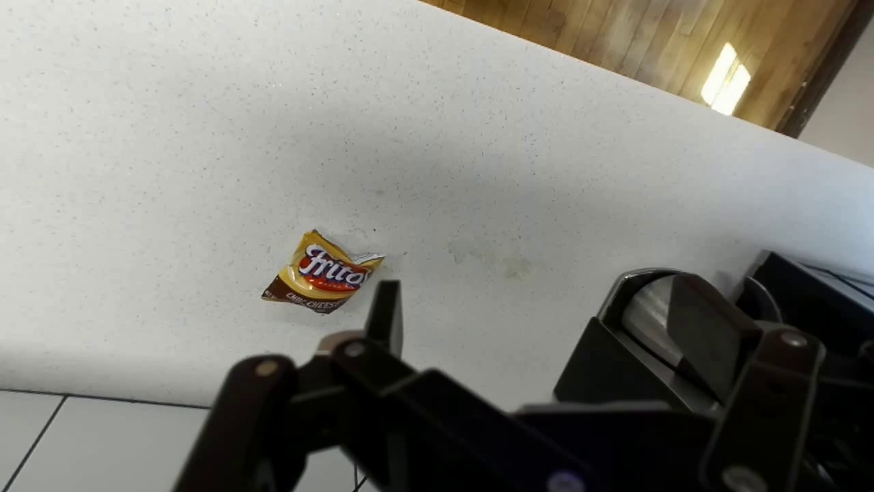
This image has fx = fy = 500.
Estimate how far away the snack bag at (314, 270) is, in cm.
67.9
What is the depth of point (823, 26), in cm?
155.7
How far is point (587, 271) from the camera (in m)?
0.757
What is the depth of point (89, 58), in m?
0.518
